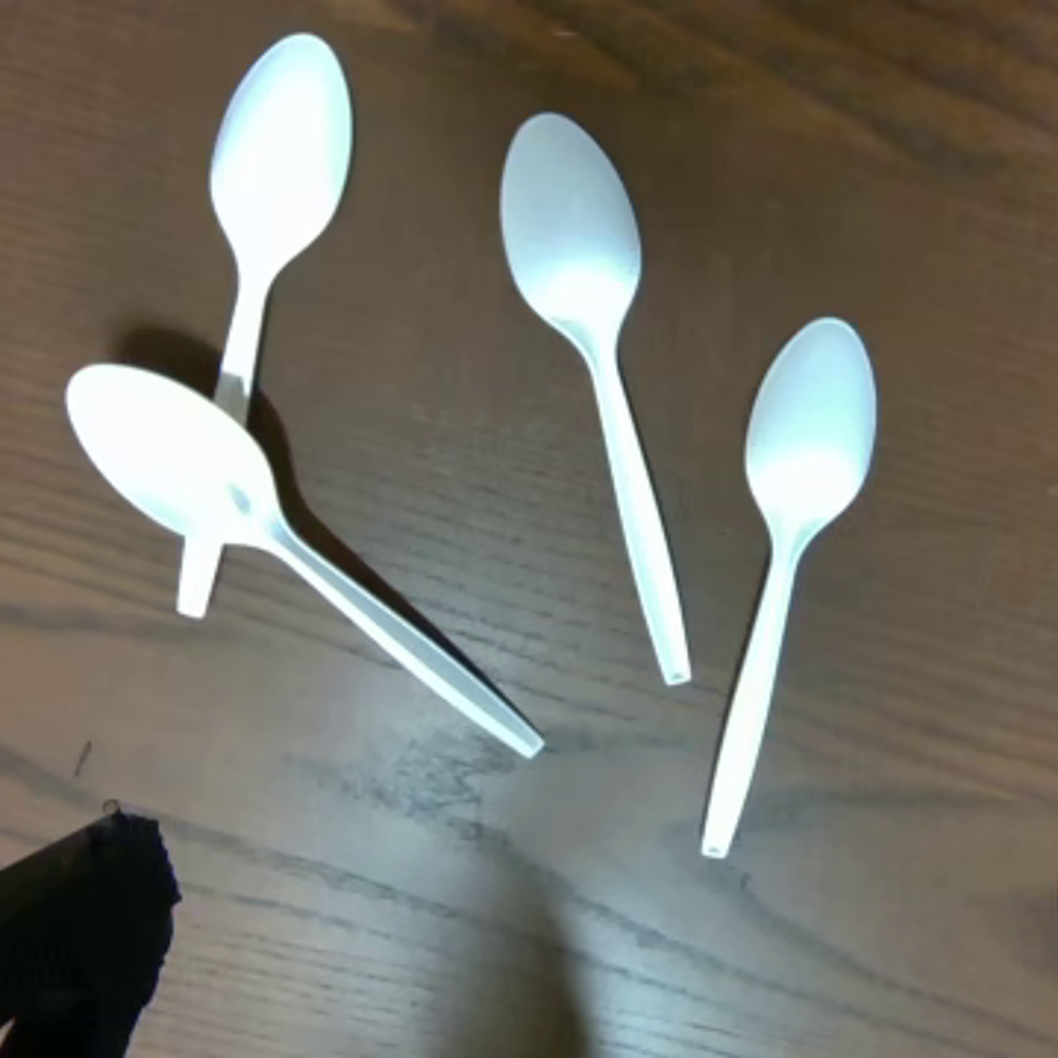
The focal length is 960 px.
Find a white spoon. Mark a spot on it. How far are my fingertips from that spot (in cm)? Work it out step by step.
Where the fingertips would meet: pixel (596, 869), depth ~ 9.5 cm
White spoon: pixel (571, 230), depth ~ 26.6 cm
Forward = object depth - fingertip depth = 26.6 - 9.5 = 17.1 cm
Right of the fingertips ~ -0.9 cm
Down from the fingertips ~ -11.7 cm
Straight-line distance = sqrt(forward**2 + right**2 + down**2) = sqrt(17.1**2 + (-0.9)**2 + (-11.7)**2) = 20.7 cm
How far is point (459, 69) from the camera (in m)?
0.26
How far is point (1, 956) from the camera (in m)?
0.07
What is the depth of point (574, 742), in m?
0.30
